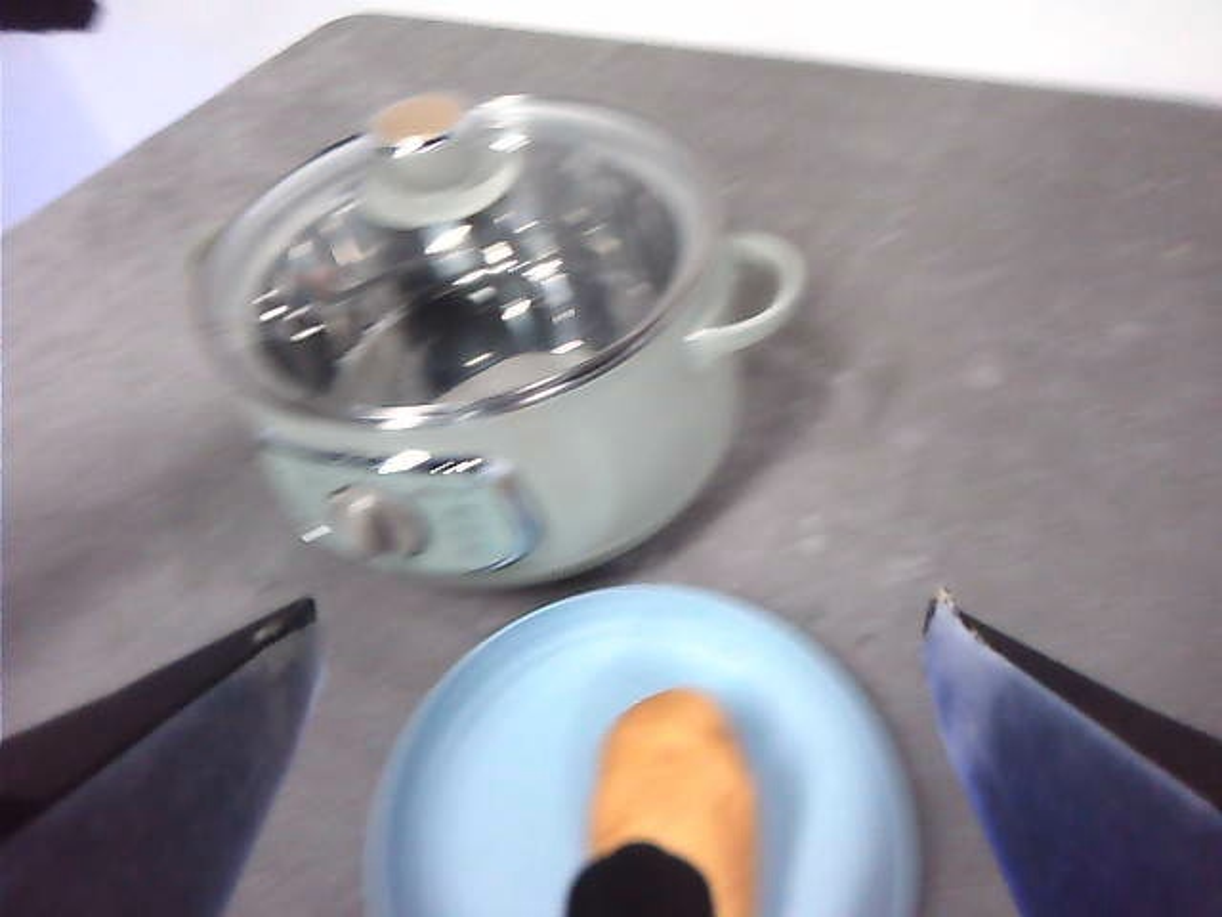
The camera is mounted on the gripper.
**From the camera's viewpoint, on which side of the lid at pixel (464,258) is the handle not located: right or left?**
Left.

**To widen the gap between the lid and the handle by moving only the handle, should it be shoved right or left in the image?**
Right.

